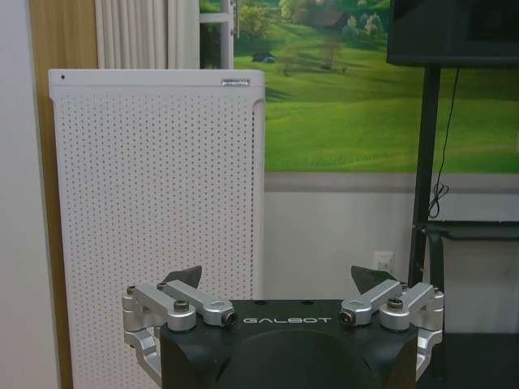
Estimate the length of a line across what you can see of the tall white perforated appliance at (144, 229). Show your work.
Physical size ≈ 55.8 cm
Opposite edges: (62, 229), (262, 229)
Apparent size = 262 - 62 = 200 px
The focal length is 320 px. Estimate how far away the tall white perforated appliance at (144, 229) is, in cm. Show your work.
Distance from the camera = focal length · physical size / apparent size = 320 · 55.8 / 200 = 89.3 cm
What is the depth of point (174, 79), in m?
0.817
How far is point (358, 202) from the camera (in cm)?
137.0
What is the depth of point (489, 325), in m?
1.420
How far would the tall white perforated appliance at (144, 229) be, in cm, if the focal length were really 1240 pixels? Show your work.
Distance from the camera = focal length · physical size / apparent size = 1240 · 55.8 / 200 = 346.0 cm
